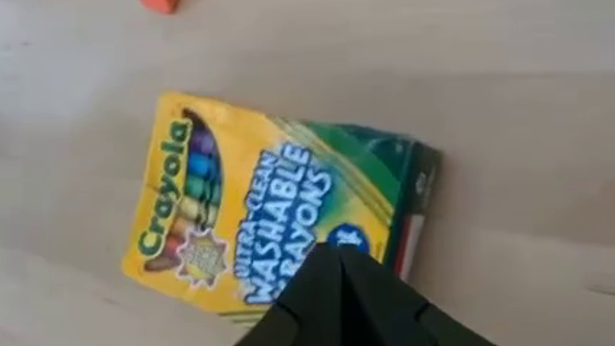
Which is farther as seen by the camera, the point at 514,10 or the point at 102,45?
the point at 102,45

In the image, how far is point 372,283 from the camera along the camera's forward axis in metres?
0.08

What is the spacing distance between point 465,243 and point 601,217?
1.39 inches

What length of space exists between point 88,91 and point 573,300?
0.22 metres

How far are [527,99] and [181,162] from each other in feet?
0.36

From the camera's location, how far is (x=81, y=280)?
22.0cm

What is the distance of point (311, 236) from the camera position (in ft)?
0.45

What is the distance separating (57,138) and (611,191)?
0.24 meters

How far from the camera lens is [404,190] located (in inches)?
5.00

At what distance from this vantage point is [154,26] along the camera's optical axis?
0.21 metres

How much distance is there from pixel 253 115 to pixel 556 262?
0.319 ft

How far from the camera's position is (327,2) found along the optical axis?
167 mm

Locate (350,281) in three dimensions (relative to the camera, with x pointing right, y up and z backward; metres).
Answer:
(0.008, -0.019, -0.084)

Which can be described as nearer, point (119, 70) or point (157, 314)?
point (157, 314)

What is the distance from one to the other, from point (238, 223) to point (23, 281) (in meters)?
0.17

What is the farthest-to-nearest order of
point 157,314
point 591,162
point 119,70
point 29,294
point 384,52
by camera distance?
point 29,294 → point 119,70 → point 157,314 → point 384,52 → point 591,162

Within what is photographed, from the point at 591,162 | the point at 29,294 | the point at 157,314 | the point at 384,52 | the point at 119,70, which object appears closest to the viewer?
the point at 591,162

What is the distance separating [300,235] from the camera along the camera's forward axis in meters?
0.14

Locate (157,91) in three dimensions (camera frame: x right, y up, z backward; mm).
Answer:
(-66, 35, -204)

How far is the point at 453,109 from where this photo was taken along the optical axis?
144 millimetres

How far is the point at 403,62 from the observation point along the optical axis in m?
0.15

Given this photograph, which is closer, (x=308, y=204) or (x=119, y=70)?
(x=308, y=204)

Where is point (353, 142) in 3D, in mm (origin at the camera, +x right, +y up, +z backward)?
(13, 8, -133)
